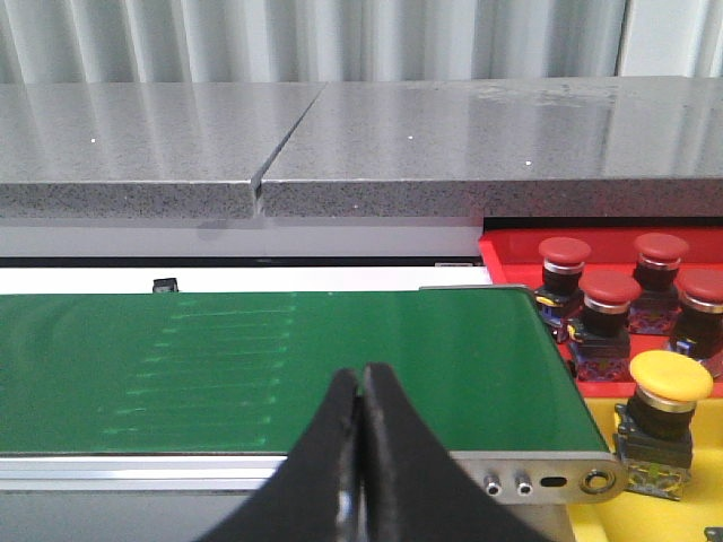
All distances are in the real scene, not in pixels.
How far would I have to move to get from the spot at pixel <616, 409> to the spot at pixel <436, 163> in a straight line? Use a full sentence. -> The segment joining the spot at pixel <616, 409> and the spot at pixel <436, 163> has a length of 31.9 cm.
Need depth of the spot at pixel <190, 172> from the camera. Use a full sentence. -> The estimated depth of the spot at pixel <190, 172> from the camera is 56.1 cm.
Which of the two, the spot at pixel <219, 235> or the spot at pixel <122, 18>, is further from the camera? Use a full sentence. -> Measured from the camera, the farther of the spot at pixel <219, 235> and the spot at pixel <122, 18> is the spot at pixel <122, 18>.
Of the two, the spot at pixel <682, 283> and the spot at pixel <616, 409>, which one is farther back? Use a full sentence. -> Between the spot at pixel <682, 283> and the spot at pixel <616, 409>, the greater distance from the camera belongs to the spot at pixel <682, 283>.
